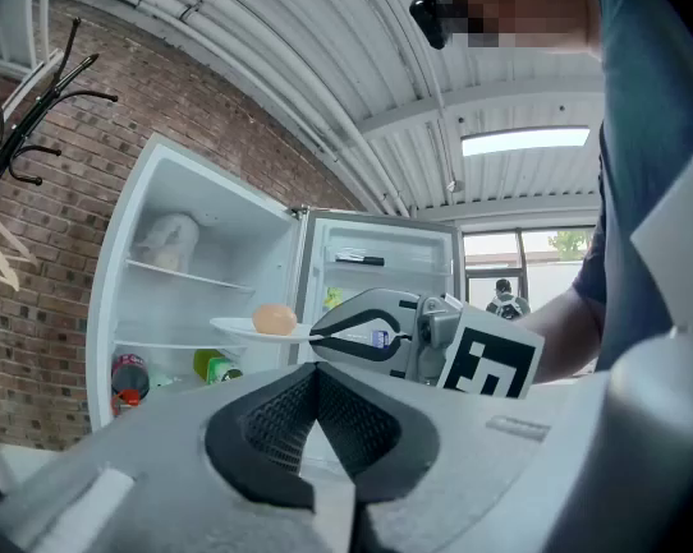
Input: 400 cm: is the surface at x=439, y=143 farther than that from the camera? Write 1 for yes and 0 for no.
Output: 0
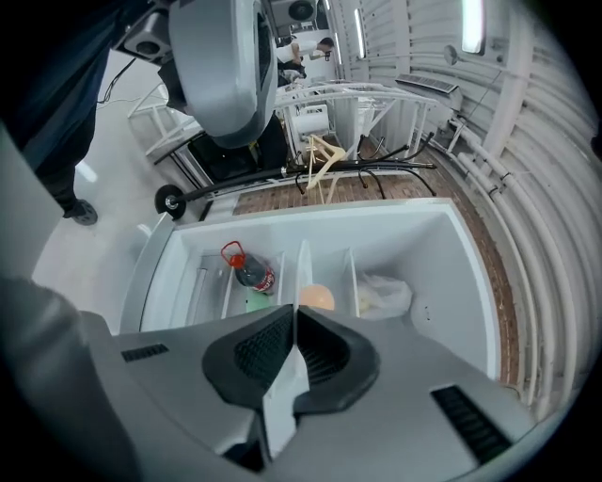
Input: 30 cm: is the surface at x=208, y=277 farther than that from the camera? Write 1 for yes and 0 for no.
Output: 1
